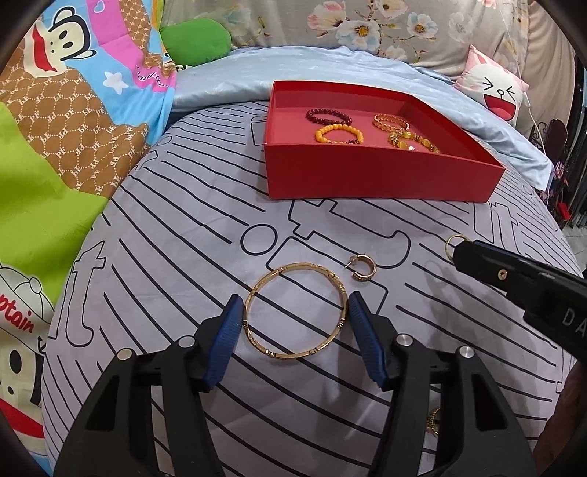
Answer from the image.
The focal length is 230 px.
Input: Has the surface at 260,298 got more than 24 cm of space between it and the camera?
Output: Nope.
